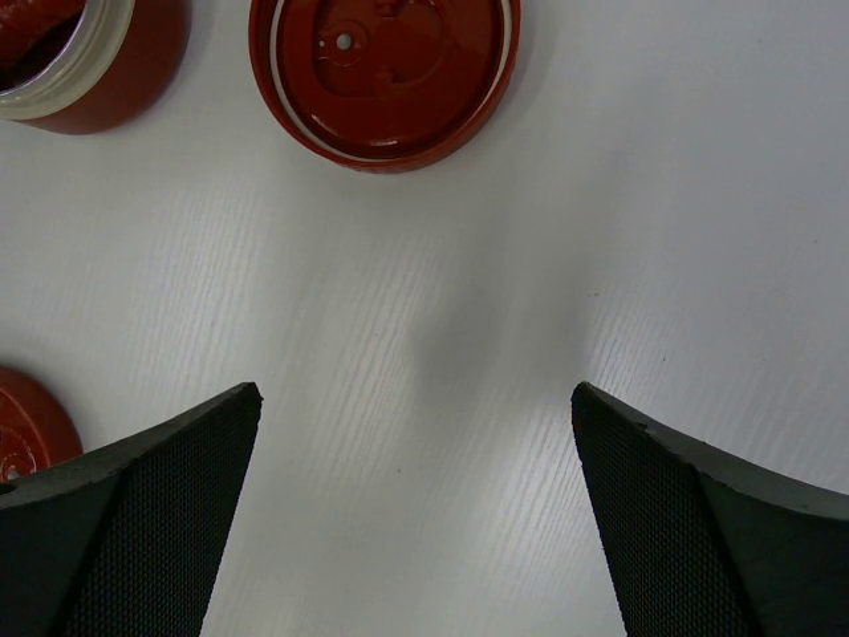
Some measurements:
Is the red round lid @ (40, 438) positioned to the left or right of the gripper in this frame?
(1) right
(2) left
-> (2)
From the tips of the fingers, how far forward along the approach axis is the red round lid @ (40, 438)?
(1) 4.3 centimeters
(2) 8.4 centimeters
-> (1)
